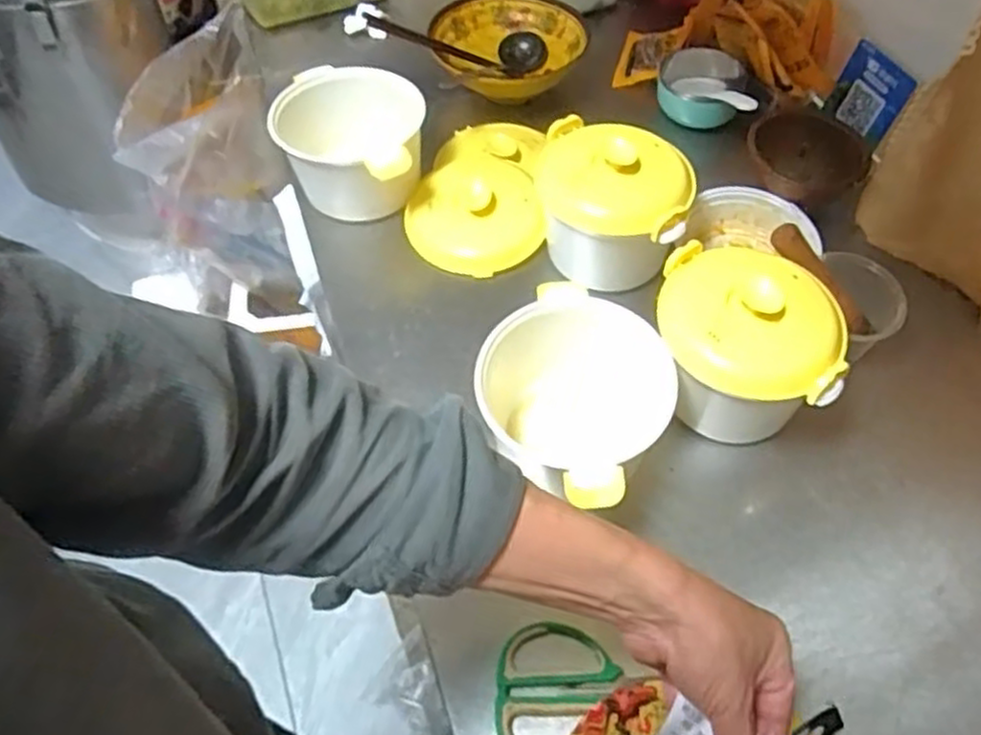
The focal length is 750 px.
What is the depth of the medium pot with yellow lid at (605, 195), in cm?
84.5
